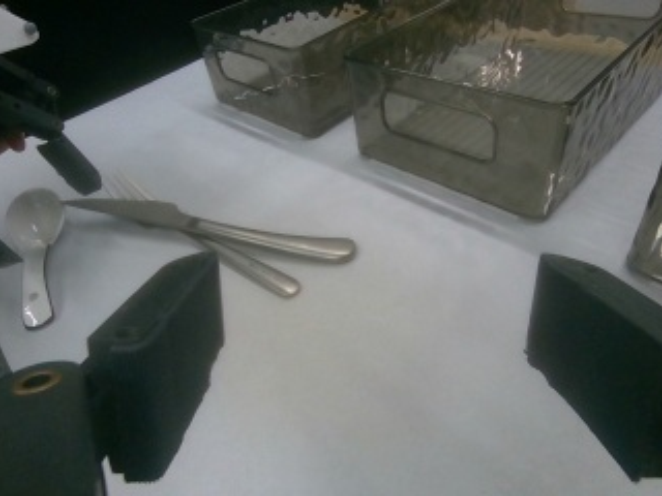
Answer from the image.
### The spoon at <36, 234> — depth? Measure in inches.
About 13.1 inches.

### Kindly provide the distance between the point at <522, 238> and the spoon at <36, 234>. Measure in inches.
About 13.3 inches.

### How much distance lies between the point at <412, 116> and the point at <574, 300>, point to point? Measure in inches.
About 8.6 inches.

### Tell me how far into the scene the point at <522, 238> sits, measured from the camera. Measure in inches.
About 10.2 inches.

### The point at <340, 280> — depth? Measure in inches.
About 10.2 inches.

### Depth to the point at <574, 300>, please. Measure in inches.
About 3.3 inches.

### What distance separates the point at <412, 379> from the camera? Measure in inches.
About 8.2 inches.

